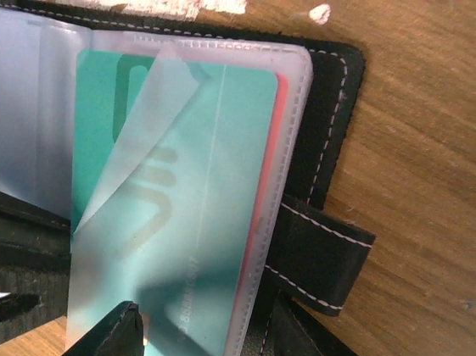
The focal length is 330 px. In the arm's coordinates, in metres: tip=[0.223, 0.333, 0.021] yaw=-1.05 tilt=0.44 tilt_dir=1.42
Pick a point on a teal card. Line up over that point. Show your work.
Teal card: at (167, 245)
Spot straight below the gripper: (207, 318)
Error right in the picture ≈ -0.009 m
Error up in the picture ≈ 0.023 m
Picture right, in the arm's axes = (cos(yaw), sin(yaw)) = (cos(-1.05), sin(-1.05)) = (0.498, -0.867)
Picture up, in the arm's axes = (-sin(yaw), cos(yaw)) = (0.867, 0.498)
Move = error right · picture right + error up · picture up = -0.009 · (0.498, -0.867) + 0.023 · (0.867, 0.498) = (0.015, 0.019) m
Target = tip + move = (0.223, 0.333) + (0.015, 0.019) = (0.238, 0.352) m
Distance to move = √(0.015² + 0.019²) = 0.024 m
Lined up to begin with (within 0.02 m)? 0.024 ≥ 0.02, so no
